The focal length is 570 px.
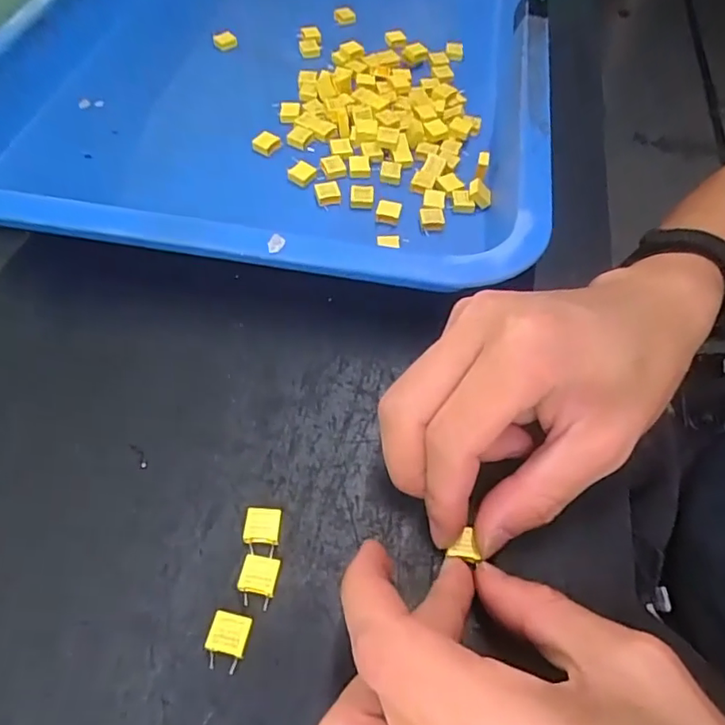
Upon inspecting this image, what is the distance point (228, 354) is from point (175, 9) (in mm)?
374

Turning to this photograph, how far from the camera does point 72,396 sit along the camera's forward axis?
250 millimetres

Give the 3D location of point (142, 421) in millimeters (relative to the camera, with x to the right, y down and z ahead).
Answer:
(-95, 25, 245)

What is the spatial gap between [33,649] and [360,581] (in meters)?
0.120

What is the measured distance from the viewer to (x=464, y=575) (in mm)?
200

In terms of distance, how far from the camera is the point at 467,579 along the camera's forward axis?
0.198 meters

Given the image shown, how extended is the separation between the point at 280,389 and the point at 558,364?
0.125 m

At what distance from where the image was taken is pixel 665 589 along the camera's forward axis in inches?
15.01

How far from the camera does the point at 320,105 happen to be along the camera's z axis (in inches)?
13.98

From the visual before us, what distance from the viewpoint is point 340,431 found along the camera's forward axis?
0.811ft

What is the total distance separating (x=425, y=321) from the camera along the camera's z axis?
284 millimetres

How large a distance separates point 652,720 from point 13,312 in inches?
11.63

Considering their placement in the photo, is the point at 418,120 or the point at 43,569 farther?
the point at 418,120

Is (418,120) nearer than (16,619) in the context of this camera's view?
No

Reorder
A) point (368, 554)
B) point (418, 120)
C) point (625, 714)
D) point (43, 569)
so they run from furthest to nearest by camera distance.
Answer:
1. point (418, 120)
2. point (43, 569)
3. point (368, 554)
4. point (625, 714)

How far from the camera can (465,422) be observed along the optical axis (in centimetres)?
19.4

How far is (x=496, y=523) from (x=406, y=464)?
0.040 m

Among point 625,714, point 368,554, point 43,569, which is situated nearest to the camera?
point 625,714

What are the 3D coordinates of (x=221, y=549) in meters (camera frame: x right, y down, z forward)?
(-0.054, 0.072, 0.217)

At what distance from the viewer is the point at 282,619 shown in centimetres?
20.3

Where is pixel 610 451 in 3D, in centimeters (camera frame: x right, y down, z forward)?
(9.0, 3.2, 20.5)

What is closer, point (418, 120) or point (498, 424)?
point (498, 424)

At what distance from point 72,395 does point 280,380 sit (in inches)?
3.58
